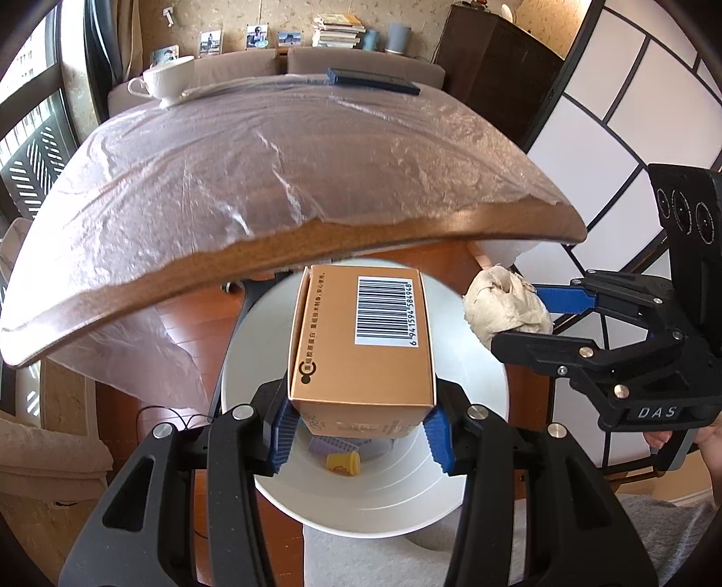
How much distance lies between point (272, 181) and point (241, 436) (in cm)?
18.6

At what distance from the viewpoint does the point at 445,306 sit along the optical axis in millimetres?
300

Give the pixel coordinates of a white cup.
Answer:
(167, 83)

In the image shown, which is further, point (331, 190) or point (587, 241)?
point (587, 241)

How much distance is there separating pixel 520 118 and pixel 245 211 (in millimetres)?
2099

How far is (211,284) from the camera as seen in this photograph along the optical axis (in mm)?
147

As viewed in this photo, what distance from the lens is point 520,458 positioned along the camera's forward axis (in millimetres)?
60

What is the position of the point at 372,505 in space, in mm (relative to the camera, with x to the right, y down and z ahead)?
(14, 209, 219)

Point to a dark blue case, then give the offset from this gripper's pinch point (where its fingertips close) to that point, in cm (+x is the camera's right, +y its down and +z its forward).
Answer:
[374,81], offset (2.8, -38.6, 22.7)

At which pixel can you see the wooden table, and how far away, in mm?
(361, 235), 180 mm

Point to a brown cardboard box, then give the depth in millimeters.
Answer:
[361,343], 87 millimeters

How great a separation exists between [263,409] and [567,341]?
0.416 ft

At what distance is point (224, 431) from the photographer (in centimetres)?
6.4

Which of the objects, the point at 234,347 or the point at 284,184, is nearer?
the point at 284,184

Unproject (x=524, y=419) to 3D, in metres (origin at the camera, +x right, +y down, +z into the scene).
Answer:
(0.665, 0.497, 0.886)

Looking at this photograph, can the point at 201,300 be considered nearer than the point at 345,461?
No

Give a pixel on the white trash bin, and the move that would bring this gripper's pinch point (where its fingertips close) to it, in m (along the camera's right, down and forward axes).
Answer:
(361, 492), offset (0.004, 0.185, 0.122)

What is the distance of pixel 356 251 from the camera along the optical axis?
17.8 cm

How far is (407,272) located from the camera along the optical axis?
0.351 feet

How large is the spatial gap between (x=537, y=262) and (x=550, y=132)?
2.004 feet

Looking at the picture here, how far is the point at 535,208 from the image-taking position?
0.251 metres

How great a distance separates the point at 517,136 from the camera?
60.72 inches
